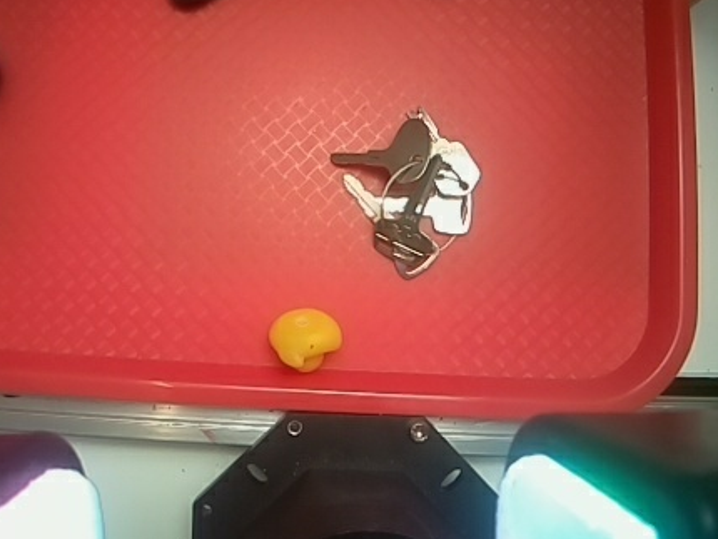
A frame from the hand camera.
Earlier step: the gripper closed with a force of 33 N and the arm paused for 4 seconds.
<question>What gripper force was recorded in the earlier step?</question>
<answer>The recorded gripper force was 33 N.</answer>
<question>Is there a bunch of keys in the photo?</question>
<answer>Yes, there is a bunch of keys.</answer>
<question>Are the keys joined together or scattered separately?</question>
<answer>The keys are joined together in a bunch.</answer>
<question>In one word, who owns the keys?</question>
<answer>Unknown</answer>
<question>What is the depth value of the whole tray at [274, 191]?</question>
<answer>28.3 centimeters</answer>
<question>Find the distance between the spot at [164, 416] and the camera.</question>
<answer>27.3 centimeters</answer>
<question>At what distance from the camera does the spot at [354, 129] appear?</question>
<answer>28.9 centimeters</answer>
